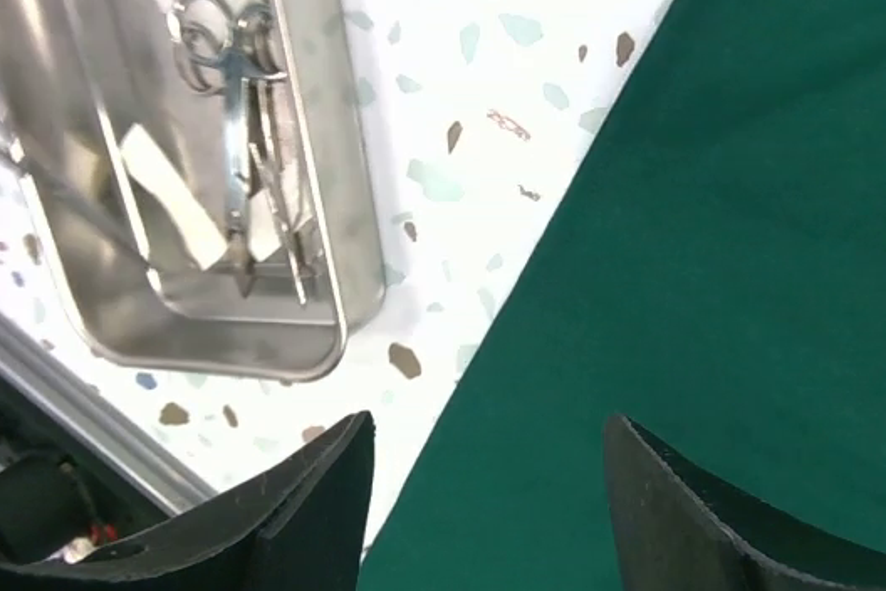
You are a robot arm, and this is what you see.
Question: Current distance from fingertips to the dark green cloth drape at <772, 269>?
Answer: about 0.132 meters

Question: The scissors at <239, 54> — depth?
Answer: about 0.269 meters

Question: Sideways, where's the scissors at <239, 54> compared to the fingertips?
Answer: left 0.104 meters

